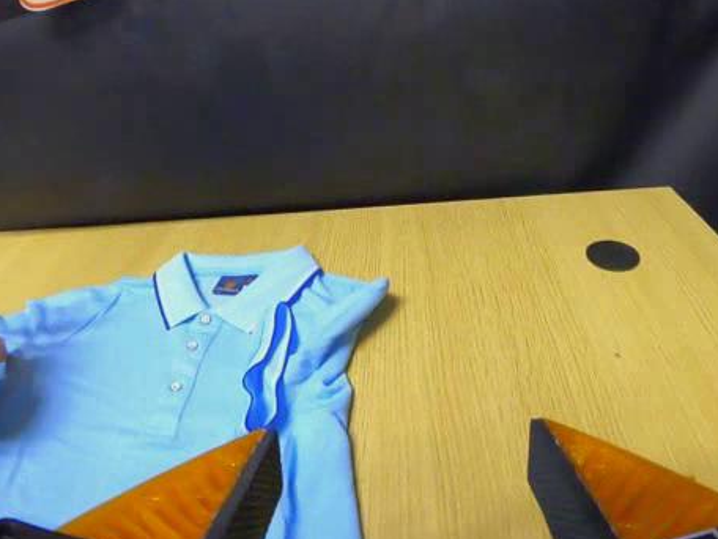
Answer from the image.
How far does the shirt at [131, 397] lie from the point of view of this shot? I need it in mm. Roughly 363 mm from the viewpoint.
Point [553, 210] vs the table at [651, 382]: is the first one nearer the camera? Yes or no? No.
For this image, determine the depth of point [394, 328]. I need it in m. Somewhere near 0.412 m.
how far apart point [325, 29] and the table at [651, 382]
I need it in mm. roughly 468 mm
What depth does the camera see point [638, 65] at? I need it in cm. Looks like 48.0 cm.
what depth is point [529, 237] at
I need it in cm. About 49.8 cm.
